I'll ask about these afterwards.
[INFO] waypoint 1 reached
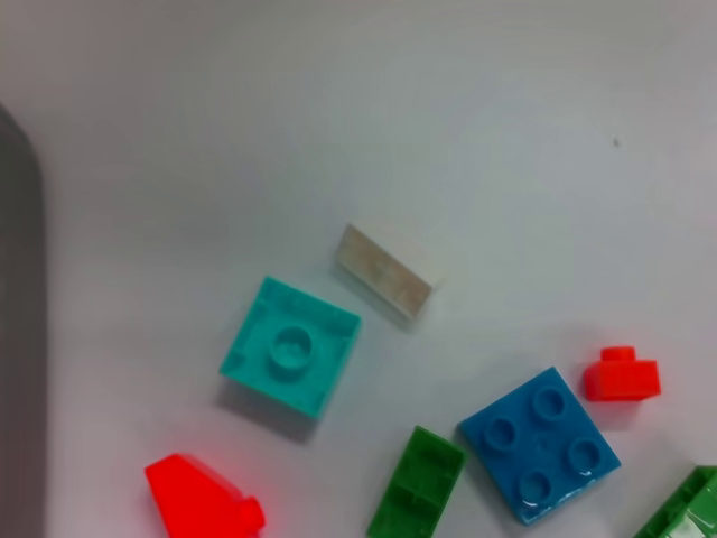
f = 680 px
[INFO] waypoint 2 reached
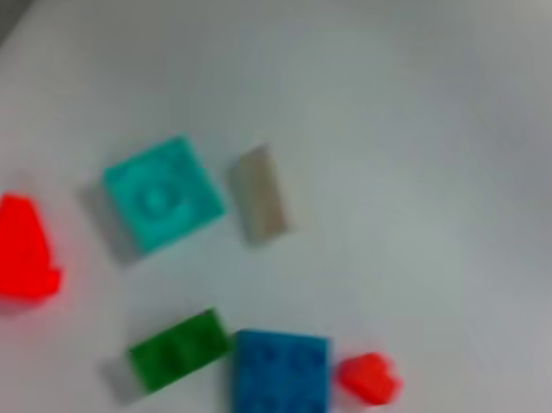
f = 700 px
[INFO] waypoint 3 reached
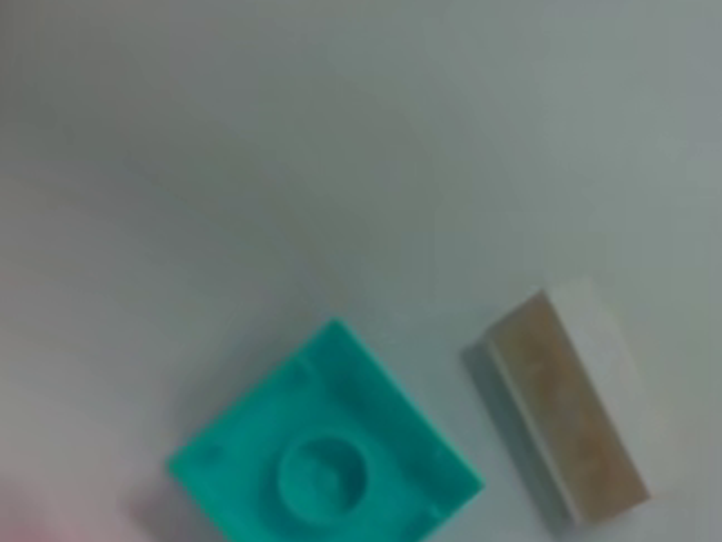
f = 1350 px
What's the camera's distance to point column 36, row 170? 20.5 centimeters
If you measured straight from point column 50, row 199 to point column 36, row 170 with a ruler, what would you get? 0.5 centimeters
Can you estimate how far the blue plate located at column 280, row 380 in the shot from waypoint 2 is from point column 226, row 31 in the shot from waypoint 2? 13.2 centimeters
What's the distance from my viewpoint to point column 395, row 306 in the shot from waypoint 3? 20.0 centimeters
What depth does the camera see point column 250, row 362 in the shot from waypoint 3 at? 19.9 centimeters
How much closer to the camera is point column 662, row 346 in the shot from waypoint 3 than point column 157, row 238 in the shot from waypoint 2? 3.3 centimeters
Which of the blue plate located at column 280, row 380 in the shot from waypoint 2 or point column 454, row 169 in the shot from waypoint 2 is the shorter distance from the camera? The blue plate located at column 280, row 380 in the shot from waypoint 2
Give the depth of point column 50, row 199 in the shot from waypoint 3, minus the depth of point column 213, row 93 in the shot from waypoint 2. -5.6 centimeters
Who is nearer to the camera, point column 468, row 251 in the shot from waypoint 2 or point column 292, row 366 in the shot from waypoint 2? Point column 292, row 366 in the shot from waypoint 2
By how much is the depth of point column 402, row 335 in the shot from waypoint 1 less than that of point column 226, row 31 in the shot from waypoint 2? 6.4 centimeters
